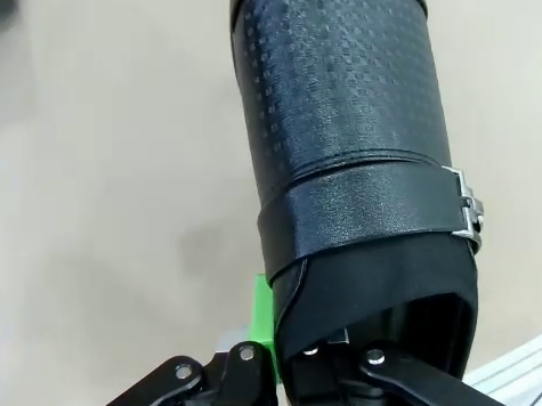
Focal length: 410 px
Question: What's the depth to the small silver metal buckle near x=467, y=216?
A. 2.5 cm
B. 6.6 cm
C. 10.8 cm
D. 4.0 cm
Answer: C

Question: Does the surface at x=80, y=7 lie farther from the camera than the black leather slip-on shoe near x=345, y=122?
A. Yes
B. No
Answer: A

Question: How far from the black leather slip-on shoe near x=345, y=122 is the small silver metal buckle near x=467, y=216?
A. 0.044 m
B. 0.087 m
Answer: A

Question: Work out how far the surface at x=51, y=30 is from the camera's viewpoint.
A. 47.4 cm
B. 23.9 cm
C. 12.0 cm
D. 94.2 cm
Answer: B

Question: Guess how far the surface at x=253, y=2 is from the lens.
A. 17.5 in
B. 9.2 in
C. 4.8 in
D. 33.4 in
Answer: C

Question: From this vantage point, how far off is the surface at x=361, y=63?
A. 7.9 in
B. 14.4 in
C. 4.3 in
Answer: C

